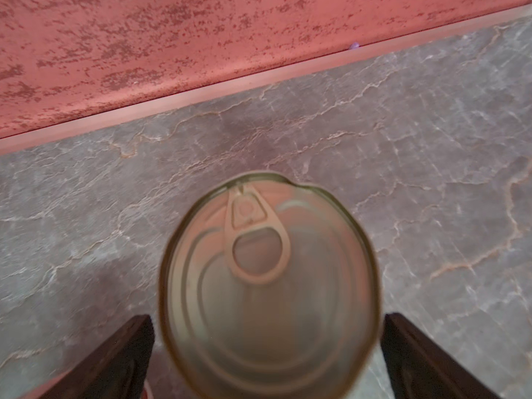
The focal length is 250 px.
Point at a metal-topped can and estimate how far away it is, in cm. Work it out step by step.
Position in the image: (270, 278)
Edges: (159, 292), (379, 292)
Span in the image = 379 − 159 = 220 px
Physical span ≈ 7.4 cm
Distance = focal length × physical span / span in the image = 250 × 7.4 / 220 = 8.4 cm
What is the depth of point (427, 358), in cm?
6.9
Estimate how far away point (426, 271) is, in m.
0.184
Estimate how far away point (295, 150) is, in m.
0.213
